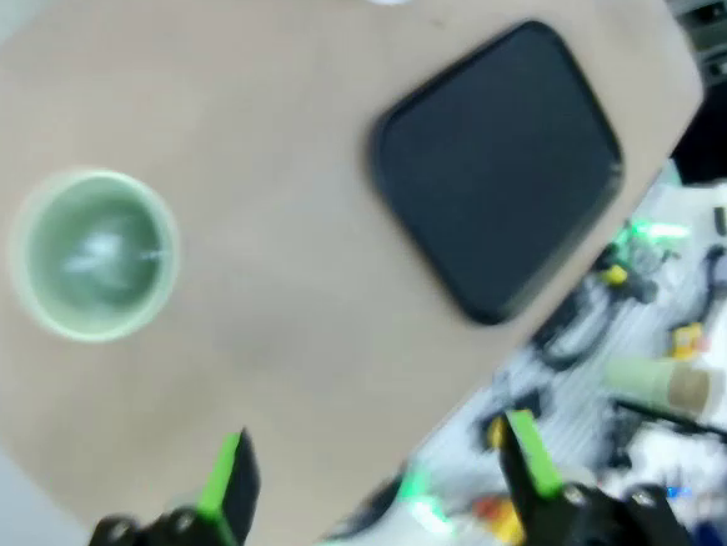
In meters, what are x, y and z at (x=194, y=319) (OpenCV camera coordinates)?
(-0.147, 0.040, 0.376)

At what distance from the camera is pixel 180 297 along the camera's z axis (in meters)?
0.370

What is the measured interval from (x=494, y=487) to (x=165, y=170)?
0.691 metres

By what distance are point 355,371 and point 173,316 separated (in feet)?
0.591

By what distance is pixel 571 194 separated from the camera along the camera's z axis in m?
0.528

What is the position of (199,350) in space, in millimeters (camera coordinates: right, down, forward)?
(-144, 68, 378)

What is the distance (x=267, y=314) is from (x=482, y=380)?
0.839 ft

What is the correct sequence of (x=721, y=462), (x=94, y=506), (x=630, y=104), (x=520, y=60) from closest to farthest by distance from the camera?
(x=94, y=506) < (x=520, y=60) < (x=630, y=104) < (x=721, y=462)

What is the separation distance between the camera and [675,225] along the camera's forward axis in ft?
2.464

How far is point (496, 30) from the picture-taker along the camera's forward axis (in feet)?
1.538

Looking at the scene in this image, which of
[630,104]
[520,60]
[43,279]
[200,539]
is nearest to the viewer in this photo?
[200,539]

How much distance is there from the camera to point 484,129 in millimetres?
469

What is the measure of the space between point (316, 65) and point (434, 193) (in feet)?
0.561

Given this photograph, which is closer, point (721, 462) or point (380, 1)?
point (380, 1)

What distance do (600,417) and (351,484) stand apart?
617 mm

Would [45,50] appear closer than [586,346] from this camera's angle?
Yes

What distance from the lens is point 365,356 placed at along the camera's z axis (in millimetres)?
439

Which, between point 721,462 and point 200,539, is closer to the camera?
point 200,539

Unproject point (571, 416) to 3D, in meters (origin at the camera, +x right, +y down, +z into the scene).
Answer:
(0.393, 0.268, 0.768)

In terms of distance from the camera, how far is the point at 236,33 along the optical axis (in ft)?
1.208

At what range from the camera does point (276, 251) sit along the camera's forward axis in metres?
0.400

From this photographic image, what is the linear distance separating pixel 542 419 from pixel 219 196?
2.099 feet

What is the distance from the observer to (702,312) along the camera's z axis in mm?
933
